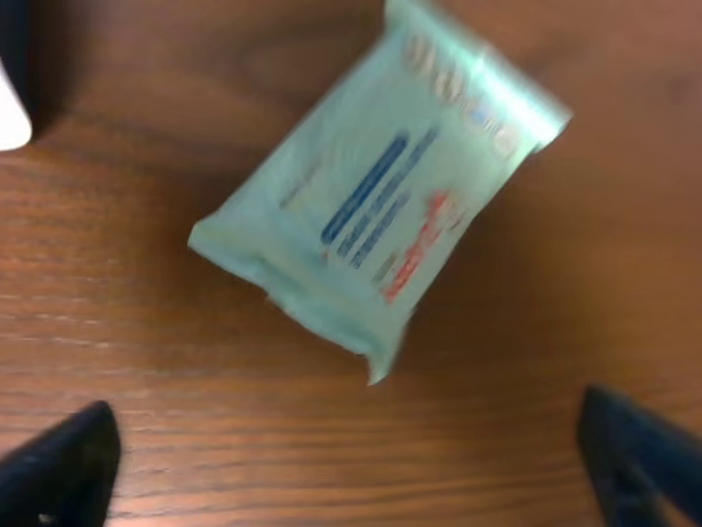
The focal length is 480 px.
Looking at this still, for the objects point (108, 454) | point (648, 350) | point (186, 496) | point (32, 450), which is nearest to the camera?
point (32, 450)

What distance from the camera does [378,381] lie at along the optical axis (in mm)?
175

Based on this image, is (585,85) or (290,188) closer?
(290,188)

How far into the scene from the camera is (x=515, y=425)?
0.618ft

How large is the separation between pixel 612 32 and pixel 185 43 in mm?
189

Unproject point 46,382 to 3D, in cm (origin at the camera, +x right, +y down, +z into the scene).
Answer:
(-9.7, 3.8, 14.7)

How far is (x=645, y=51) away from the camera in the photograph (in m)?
0.224

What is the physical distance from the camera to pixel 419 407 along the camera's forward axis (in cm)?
17.9

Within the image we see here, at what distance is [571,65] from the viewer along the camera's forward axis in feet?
0.696

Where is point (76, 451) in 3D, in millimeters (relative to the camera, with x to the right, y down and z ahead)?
(-46, 32, 78)

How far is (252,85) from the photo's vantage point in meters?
0.174

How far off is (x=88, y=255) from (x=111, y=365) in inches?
1.46

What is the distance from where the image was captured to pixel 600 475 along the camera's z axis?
9.4 cm

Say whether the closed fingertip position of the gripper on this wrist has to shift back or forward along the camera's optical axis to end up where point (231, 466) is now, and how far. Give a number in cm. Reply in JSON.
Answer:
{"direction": "forward", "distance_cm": 6.5}

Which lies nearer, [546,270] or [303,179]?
[303,179]

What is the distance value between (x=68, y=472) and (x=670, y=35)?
0.948 ft

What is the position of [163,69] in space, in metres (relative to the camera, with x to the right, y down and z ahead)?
(-0.067, -0.069, 0.166)

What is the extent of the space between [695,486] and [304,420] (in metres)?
0.120

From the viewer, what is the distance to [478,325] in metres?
0.188

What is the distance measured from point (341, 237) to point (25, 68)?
4.76 inches

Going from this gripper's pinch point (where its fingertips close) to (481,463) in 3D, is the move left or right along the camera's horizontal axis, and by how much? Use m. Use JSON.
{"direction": "right", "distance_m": 0.053}

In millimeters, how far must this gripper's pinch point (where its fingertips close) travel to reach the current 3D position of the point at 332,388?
77

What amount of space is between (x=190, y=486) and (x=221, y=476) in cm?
1.0

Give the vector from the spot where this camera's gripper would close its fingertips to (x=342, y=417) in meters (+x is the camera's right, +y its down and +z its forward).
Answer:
(0.000, 0.021, 0.076)

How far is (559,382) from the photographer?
195mm

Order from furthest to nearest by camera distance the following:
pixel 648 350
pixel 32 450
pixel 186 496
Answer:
pixel 648 350, pixel 186 496, pixel 32 450

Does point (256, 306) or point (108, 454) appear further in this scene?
point (256, 306)
